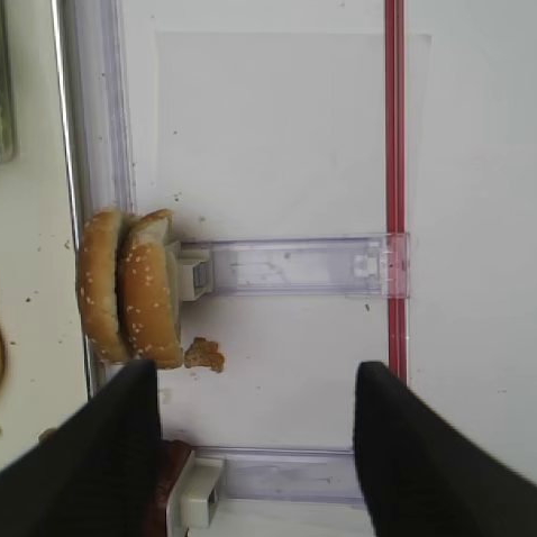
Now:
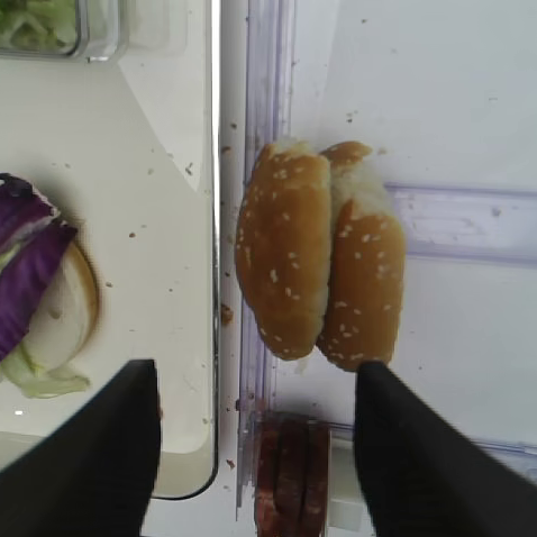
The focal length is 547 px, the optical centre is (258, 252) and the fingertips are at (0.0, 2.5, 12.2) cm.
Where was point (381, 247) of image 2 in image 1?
[147, 264]
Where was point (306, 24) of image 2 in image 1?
[138, 137]
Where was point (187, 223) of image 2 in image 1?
[67, 285]
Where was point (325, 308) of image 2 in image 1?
[115, 309]
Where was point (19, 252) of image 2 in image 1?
out of view
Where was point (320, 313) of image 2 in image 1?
[112, 313]
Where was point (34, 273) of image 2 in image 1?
out of view
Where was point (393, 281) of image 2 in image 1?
[157, 286]
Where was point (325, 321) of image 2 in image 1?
[119, 321]
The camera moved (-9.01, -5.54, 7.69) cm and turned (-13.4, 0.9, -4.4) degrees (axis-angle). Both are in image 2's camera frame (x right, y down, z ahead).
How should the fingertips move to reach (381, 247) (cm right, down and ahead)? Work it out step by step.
In image 1: (147, 264)
Lens distortion: small
Without the rotation = (147, 264) rotated by (13.4, -0.9, 4.4) degrees = (140, 125)
Parallax in x = 140 - 381 = -241 px
Pixels from centre = 140 - 258 = -118 px
Depth = (focal length * move right - pixels from centre * move ahead) / parallax = (547 * (-9.01) - (-118) * 7.69) / (-241) = (-4928.47 - (-907.42)) / (-241) = -4021.05 / (-241) = 16.7 cm
Right of the camera = (x - centre x) * depth / focal length = (381 - 258) * 16.7 / 547 = 3.8 cm
Down from the camera = (y - centre y) * depth / focal length = (247 - 252) * 16.7 / 547 = -0.2 cm
Offset = (right, down, depth) - fingertips = (3.8, -0.2, 16.7) - (0.0, 2.5, 12.2) = (3.8, -2.7, 4.5) cm
Between the fingers? no
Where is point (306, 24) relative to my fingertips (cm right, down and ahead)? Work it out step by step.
In image 1: (138, 137)
Lens distortion: small
Without the rotation = (138, 137) rotated by (13.4, -0.9, 4.4) degrees = (134, -17)
Parallax in x = 134 - 306 = -172 px
Pixels from centre = 134 - 258 = -124 px
Depth = (focal length * move right - pixels from centre * move ahead) / parallax = (547 * (-9.01) - (-124) * 7.69) / (-172) = (-4928.47 - (-953.56)) / (-172) = -3974.91 / (-172) = 23.1 cm
Right of the camera = (x - centre x) * depth / focal length = (306 - 258) * 23.1 / 547 = 2.0 cm
Down from the camera = (y - centre y) * depth / focal length = (24 - 252) * 23.1 / 547 = -9.6 cm
Offset = (right, down, depth) - fingertips = (2.0, -9.6, 23.1) - (0.0, 2.5, 12.2) = (2.0, -12.1, 10.9) cm
Between the fingers? no
